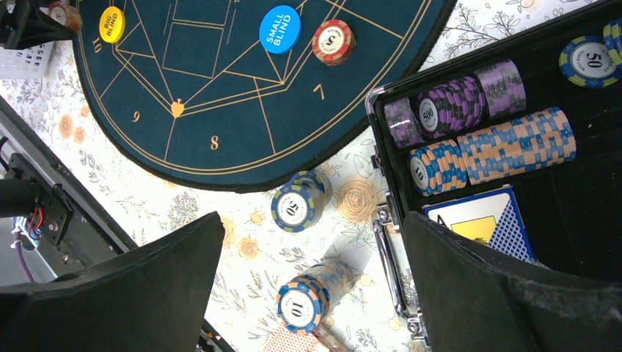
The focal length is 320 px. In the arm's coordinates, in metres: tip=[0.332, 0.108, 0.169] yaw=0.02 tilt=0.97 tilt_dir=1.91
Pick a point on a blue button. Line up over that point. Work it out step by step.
Blue button: pixel (280, 29)
Spot straight below the gripper: (378, 204)
Gap right in the image ~ -0.107 m
Gap up in the image ~ 0.182 m
Image right, in the arm's axes = (cos(yaw), sin(yaw)) = (cos(0.02), sin(0.02)) = (1.000, 0.020)
Image up, in the arm's axes = (-sin(yaw), cos(yaw)) = (-0.020, 1.000)
Move = gap right * image right + gap up * image up = -0.107 * (1.000, 0.020) + 0.182 * (-0.020, 1.000) = (-0.111, 0.180) m
New position = tip + move = (0.332, 0.108) + (-0.111, 0.180) = (0.221, 0.288) m
Distance to move = sqrt((-0.111)**2 + 0.180**2) = 0.211 m
Already lined up (within 0.02 m)? 0.211 >= 0.02, so no
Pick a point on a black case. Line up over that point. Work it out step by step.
Black case: pixel (587, 242)
Spot straight below the gripper: (378, 204)
Gap right in the image ~ 0.146 m
Gap up in the image ~ -0.026 m
Image right, in the arm's axes = (cos(yaw), sin(yaw)) = (cos(0.02), sin(0.02)) = (1.000, 0.020)
Image up, in the arm's axes = (-sin(yaw), cos(yaw)) = (-0.020, 1.000)
Move = gap right * image right + gap up * image up = 0.146 * (1.000, 0.020) + (-0.026) * (-0.020, 1.000) = (0.147, -0.023) m
New position = tip + move = (0.332, 0.108) + (0.147, -0.023) = (0.479, 0.085) m
Distance to move = sqrt(0.147**2 + (-0.023)**2) = 0.149 m
Already lined up (within 0.02 m)? 0.149 >= 0.02, so no
